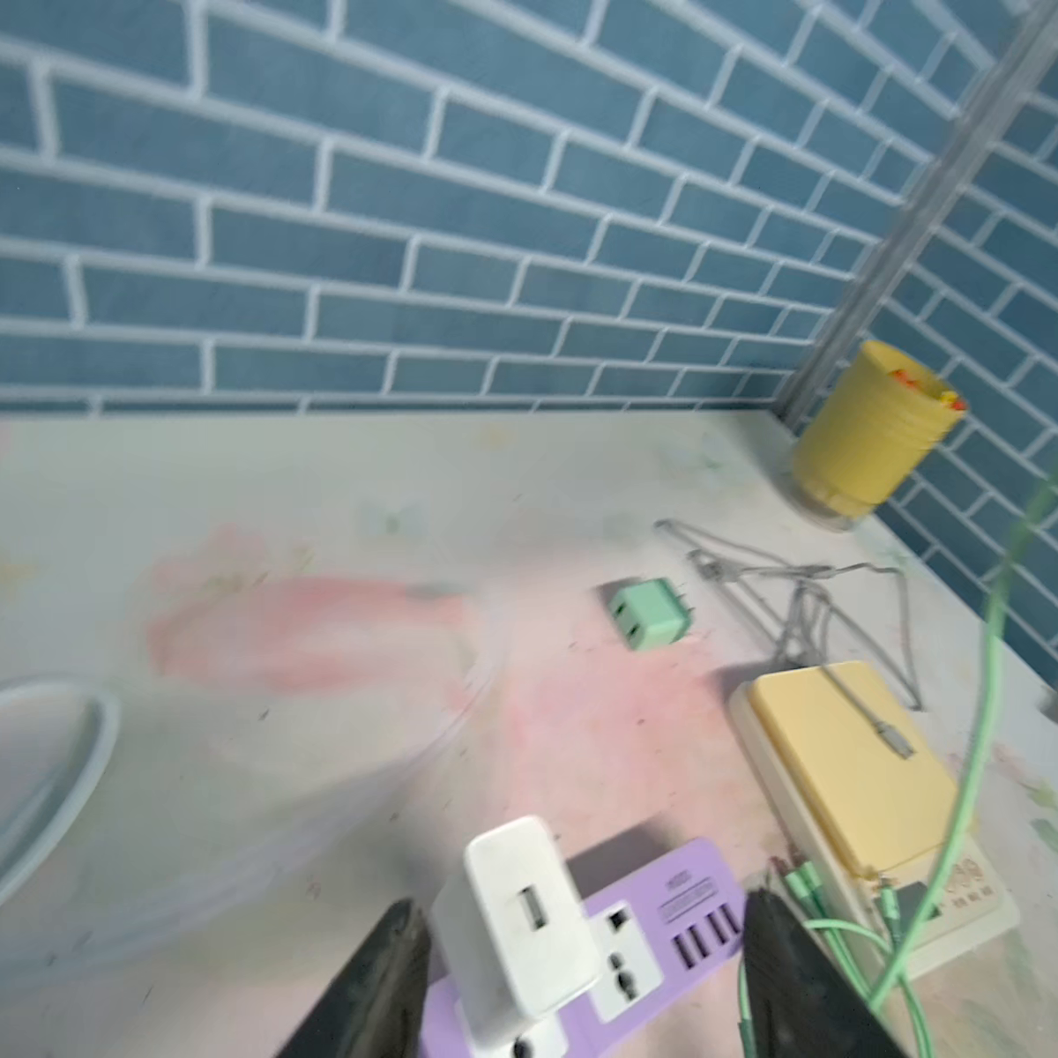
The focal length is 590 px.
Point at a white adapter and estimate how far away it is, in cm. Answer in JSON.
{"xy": [511, 927], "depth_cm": 18.5}
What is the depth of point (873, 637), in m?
0.544
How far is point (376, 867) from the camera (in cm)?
26.1
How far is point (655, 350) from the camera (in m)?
0.619
